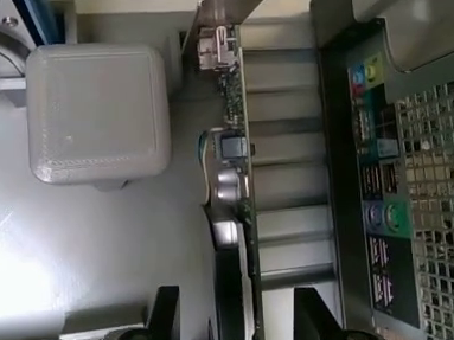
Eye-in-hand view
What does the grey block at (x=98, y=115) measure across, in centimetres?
2.8
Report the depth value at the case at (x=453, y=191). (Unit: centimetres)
17.3
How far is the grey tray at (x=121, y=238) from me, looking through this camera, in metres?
0.225
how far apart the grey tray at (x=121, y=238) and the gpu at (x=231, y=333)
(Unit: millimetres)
87
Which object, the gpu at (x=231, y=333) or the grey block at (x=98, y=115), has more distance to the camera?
gpu
